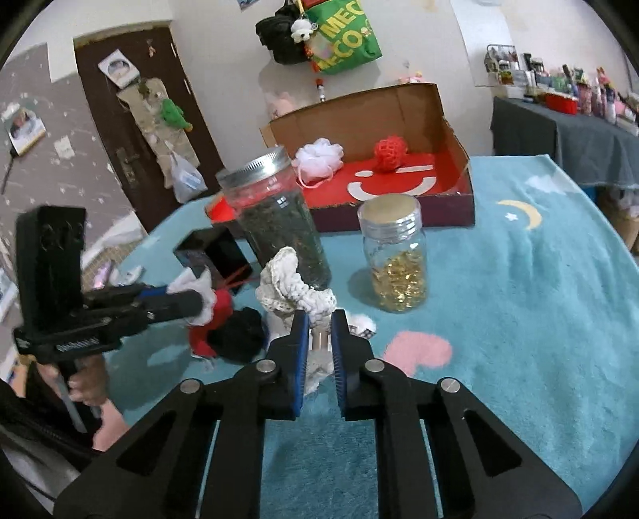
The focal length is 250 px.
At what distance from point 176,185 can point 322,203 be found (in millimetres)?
1310

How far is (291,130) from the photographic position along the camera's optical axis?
47.4cm

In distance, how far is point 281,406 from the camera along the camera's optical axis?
6.4cm

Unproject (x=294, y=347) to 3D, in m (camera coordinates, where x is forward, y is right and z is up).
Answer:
(0.088, -0.008, -0.035)

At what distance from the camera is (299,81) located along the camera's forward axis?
113.6 cm

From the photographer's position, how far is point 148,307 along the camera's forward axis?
0.434ft

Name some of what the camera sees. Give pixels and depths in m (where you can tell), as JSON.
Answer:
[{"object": "open cardboard box", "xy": [435, 119], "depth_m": 0.356}, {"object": "tall dark-filled jar", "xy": [279, 223], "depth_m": 0.175}, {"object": "cream crocheted scrunchie", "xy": [291, 288], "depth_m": 0.122}, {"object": "teal tablecloth", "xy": [538, 319]}]

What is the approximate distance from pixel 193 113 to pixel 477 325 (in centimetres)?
192.0

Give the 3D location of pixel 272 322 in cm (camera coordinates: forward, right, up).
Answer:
(13.2, -2.5, -3.8)

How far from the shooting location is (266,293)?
5.10 inches

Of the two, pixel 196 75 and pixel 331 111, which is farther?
pixel 196 75

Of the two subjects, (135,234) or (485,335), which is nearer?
(485,335)

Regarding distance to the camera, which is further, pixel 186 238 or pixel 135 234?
pixel 135 234

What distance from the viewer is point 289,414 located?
63mm

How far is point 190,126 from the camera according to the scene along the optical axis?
4.359 feet

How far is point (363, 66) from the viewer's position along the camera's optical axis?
975mm

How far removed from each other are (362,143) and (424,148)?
0.12 meters

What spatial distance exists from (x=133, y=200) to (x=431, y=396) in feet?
4.98
